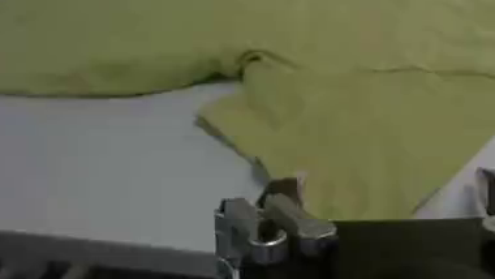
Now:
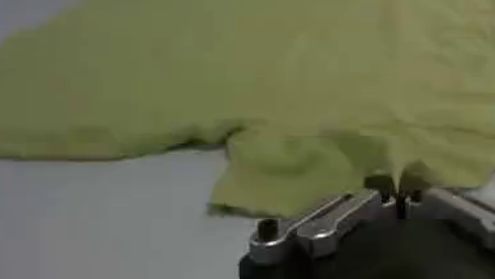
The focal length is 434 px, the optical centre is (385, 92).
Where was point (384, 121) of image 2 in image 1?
[398, 66]
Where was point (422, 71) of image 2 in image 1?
[434, 18]
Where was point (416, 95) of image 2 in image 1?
[428, 42]
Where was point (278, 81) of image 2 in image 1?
[290, 27]
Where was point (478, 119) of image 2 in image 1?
[491, 64]
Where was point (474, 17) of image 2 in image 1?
out of view
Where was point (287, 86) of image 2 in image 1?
[299, 32]
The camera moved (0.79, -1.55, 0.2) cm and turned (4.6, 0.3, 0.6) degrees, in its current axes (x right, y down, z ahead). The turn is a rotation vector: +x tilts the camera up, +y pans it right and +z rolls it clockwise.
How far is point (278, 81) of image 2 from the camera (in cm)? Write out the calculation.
Match in image 1: (290, 27)
Lens distortion: small
Corrected for the turn = (290, 27) rotated by (-4.6, -0.3, -0.6) degrees = (288, 63)
Disparity in y = 63 - 81 = -18 px
Pixels from centre = 63 - 92 = -29 px
Depth = (focal length * move down - pixels from centre * move ahead) / disparity = (434 * (-1.55) - (-29) * 0.2) / (-18) = (-672.7 - (-5.8)) / (-18) = -666.9 / (-18) = 37.0 cm
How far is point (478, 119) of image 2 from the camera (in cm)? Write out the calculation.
Match in image 1: (491, 64)
Lens distortion: small
Corrected for the turn = (491, 64) rotated by (-4.6, -0.3, -0.6) degrees = (488, 98)
Disparity in y = 98 - 119 = -21 px
Pixels from centre = 98 - 92 = 6 px
Depth = (focal length * move down - pixels from centre * move ahead) / disparity = (434 * (-1.55) - 6 * 0.2) / (-21) = (-672.7 - 1.2) / (-21) = -673.9 / (-21) = 32.1 cm
